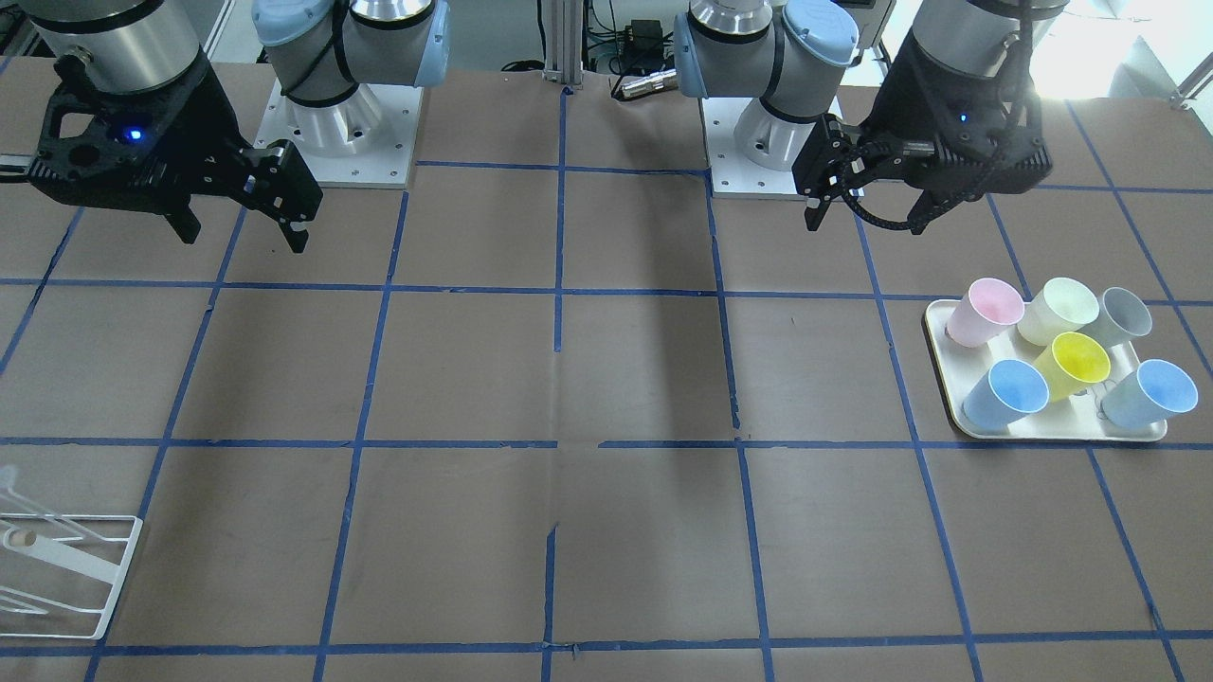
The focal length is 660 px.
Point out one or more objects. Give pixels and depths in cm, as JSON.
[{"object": "yellow plastic cup", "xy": [1077, 362], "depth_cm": 89.4}, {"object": "pink plastic cup", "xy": [988, 305], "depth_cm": 93.8}, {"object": "white wire cup rack", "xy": [25, 542], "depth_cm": 59.9}, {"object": "black power adapter", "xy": [646, 32], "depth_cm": 225.9}]
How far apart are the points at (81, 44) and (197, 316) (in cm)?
63.2
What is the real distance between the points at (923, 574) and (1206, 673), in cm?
31.8
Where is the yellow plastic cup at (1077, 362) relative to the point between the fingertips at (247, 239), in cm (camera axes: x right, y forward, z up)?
94.0, 33.4, -11.3
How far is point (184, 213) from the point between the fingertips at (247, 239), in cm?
4.9
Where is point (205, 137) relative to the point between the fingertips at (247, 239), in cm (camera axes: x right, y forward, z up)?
3.7, -12.0, 4.8
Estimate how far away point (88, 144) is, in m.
0.385
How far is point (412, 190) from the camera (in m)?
1.050
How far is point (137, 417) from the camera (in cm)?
84.2
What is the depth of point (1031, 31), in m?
0.379
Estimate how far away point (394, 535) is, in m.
0.790
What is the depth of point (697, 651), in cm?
74.2
